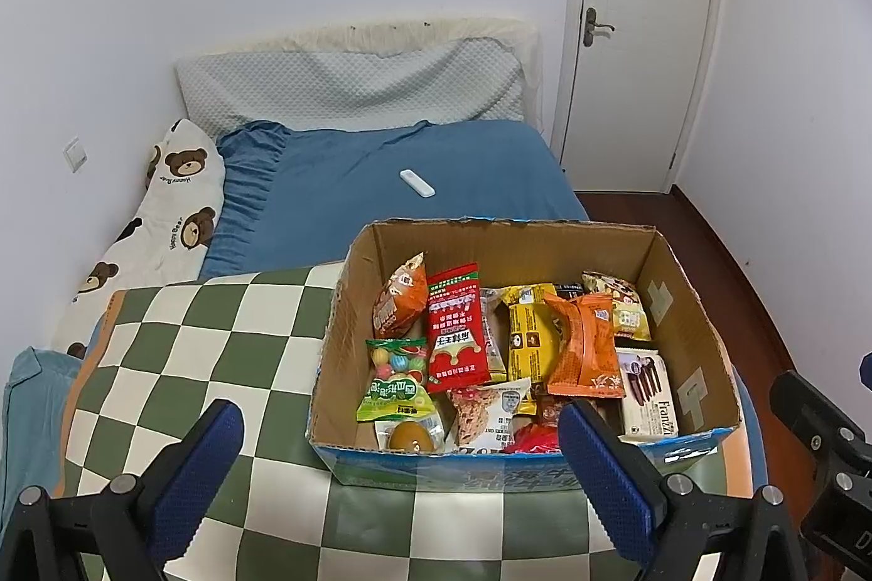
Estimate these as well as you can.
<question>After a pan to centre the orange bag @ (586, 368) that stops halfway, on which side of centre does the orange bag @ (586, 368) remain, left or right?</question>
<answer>right</answer>
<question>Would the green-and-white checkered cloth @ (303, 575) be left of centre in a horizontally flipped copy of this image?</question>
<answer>no</answer>
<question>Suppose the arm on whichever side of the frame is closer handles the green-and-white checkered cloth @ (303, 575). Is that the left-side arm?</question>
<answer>yes</answer>
